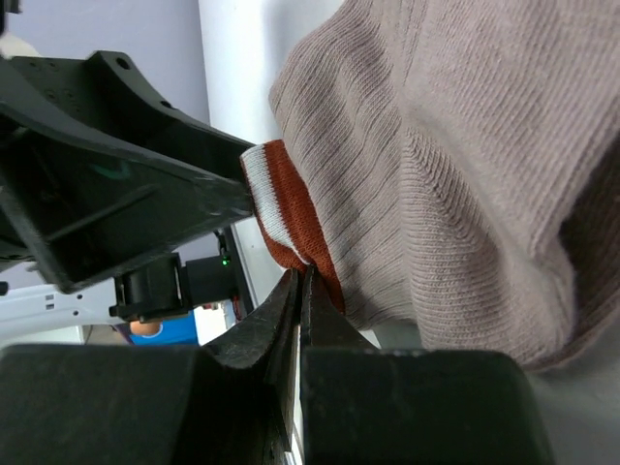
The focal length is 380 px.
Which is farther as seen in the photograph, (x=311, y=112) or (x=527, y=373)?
(x=311, y=112)

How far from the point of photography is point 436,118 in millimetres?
77

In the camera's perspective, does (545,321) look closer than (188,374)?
No

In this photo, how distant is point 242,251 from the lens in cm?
46.9

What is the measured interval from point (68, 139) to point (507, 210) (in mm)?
144

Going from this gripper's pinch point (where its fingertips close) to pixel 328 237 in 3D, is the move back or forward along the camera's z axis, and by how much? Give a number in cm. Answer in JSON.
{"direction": "back", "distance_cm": 2.1}

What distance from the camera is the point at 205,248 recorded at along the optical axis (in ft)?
1.926

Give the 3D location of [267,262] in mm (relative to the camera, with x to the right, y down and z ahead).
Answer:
(-42, 26, 317)

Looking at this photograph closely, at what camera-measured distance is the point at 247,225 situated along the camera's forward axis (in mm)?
401

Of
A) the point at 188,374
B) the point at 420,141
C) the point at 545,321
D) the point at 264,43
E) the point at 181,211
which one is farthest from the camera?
the point at 264,43

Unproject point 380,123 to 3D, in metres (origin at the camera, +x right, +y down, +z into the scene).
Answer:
(0.016, -0.028, 0.100)

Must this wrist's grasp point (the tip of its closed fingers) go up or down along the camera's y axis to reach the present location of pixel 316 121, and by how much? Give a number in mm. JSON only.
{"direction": "up", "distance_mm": 52}

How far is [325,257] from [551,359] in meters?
0.080

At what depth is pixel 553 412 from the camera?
0.212ft

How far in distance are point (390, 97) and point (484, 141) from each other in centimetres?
3.7

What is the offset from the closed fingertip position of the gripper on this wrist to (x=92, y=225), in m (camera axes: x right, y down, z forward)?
(-0.087, -0.021, 0.006)

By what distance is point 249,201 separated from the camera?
14.5cm

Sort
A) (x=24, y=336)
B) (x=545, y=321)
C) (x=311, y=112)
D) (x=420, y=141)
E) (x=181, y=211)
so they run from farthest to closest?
(x=24, y=336)
(x=181, y=211)
(x=311, y=112)
(x=420, y=141)
(x=545, y=321)

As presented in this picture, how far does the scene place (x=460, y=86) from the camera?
70 mm

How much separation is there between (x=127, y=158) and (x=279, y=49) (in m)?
0.091

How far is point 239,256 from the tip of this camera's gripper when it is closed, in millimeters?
363

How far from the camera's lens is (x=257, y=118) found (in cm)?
26.3

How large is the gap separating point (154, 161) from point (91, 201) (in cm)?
3.6

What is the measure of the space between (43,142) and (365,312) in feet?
0.456

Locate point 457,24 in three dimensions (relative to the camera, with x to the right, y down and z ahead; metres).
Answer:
(0.026, -0.038, 0.070)

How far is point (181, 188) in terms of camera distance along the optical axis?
0.464 feet
